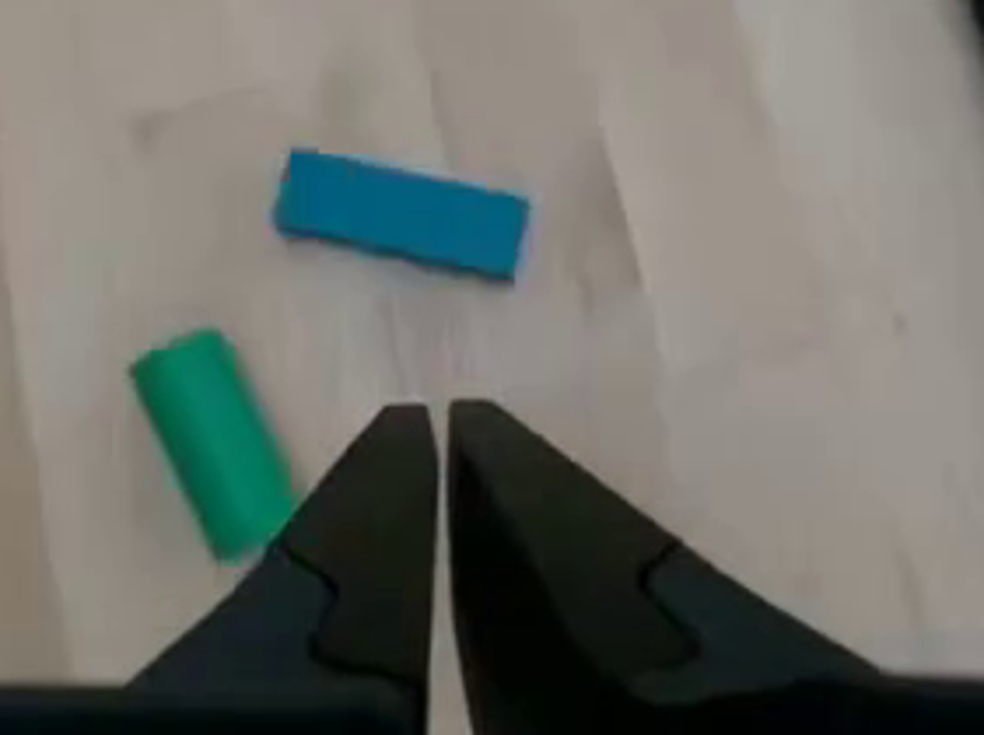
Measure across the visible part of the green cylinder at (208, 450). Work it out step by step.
Actual size ~ 3.1 cm
Opposite edges: (168, 470), (269, 422)
Size in the image = sqrt((269 - 168)**2 + (470 - 422)**2) = 112 px
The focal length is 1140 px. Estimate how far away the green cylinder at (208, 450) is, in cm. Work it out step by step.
Distance from the camera = focal length * actual size / size in the image = 1140 * 3.1 / 112 = 31.6 cm
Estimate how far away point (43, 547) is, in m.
0.34
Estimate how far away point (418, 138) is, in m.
0.34
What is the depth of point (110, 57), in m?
0.36
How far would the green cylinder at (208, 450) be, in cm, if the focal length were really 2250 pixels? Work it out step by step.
Distance from the camera = focal length * actual size / size in the image = 2250 * 3.1 / 112 = 62.3 cm
